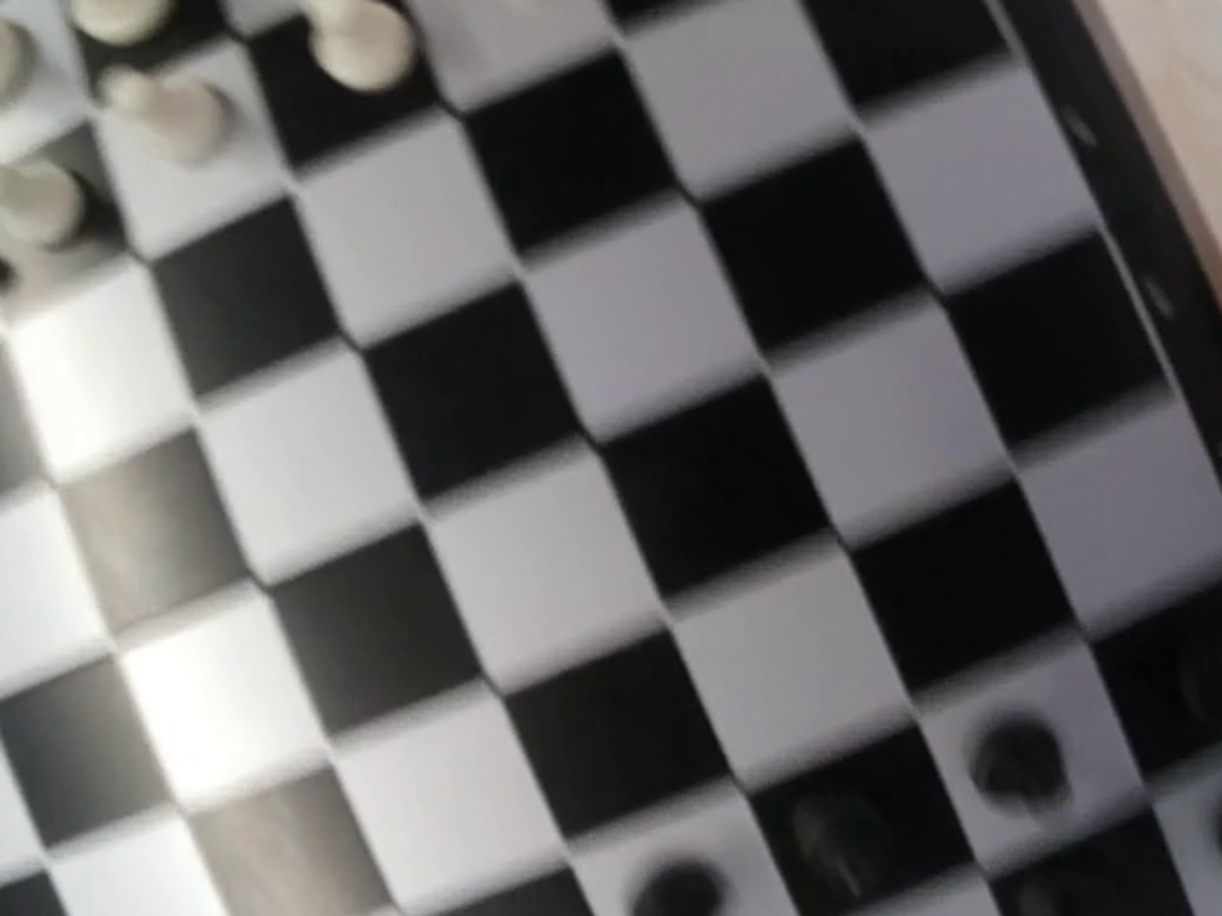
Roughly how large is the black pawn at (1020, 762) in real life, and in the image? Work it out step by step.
Physical size: about 1.5 cm
Opposite edges: (1020, 717), (1020, 805)
Size in the image = 805 - 717 = 88 px
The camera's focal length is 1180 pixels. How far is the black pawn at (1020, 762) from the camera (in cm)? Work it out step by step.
Distance = focal length * physical size / size in the image = 1180 * 1.5 / 88 = 20.1 cm
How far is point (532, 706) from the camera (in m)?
0.195
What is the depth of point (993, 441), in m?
0.193
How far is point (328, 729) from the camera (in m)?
0.197
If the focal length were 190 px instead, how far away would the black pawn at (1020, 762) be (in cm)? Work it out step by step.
Distance = focal length * physical size / size in the image = 190 * 1.5 / 88 = 3.2 cm
